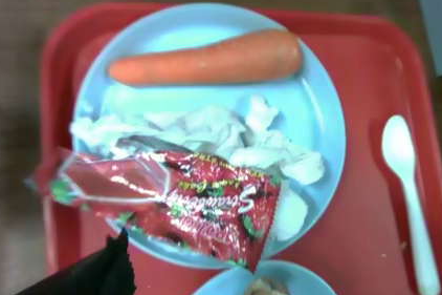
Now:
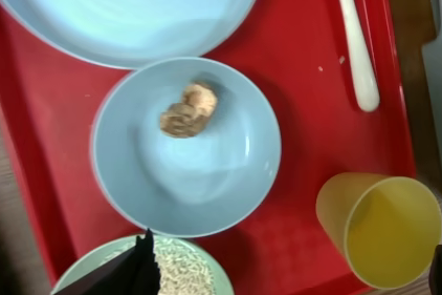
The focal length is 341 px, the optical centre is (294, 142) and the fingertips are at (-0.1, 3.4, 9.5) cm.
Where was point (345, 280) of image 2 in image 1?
out of view
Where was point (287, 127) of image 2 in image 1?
out of view
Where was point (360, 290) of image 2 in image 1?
out of view
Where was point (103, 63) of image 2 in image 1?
[177, 261]
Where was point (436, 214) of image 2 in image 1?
out of view
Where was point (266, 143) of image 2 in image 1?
out of view
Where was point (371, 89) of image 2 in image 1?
[433, 279]
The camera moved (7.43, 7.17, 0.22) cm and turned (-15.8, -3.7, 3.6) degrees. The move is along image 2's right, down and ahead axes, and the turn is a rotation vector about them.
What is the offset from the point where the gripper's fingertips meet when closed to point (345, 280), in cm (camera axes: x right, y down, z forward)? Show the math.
In image 1: out of view, so can't triangulate
Depth by eye ≈ 30.8 cm
Right of the camera = (x - centre x) × depth / focal length = (345 - 294) × 30.8 / 341 = 4.6 cm
Down from the camera = (y - centre y) × depth / focal length = (280 - 142) × 30.8 / 341 = 12.5 cm
From the fingertips = (right, down, depth) - fingertips = (4.6, 12.5, 30.8) - (-0.1, 3.4, 9.5) = (4.7, 9.1, 21.3) cm
Between the fingers? no
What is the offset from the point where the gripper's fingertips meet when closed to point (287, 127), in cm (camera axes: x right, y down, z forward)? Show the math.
In image 1: out of view, so can't triangulate
Depth by eye ≈ 28.7 cm
Right of the camera = (x - centre x) × depth / focal length = (287 - 294) × 28.7 / 341 = -0.6 cm
Down from the camera = (y - centre y) × depth / focal length = (127 - 142) × 28.7 / 341 = -1.3 cm
From the fingertips = (right, down, depth) - fingertips = (-0.6, -1.3, 28.7) - (-0.1, 3.4, 9.5) = (-0.5, -4.7, 19.2) cm
Between the fingers? no
